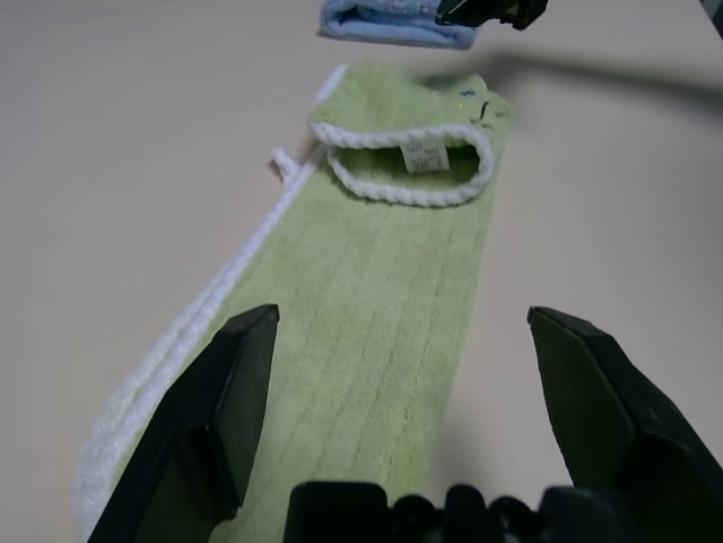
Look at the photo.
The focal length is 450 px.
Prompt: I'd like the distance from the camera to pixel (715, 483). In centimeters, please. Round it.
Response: About 6 cm.

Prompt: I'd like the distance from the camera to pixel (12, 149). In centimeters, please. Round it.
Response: About 35 cm.

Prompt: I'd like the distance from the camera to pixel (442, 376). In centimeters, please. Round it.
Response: About 20 cm.

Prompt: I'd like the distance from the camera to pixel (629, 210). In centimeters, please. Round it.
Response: About 28 cm.

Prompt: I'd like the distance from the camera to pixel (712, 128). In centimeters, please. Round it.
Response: About 34 cm.

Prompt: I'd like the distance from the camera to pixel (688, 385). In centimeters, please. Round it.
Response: About 20 cm.

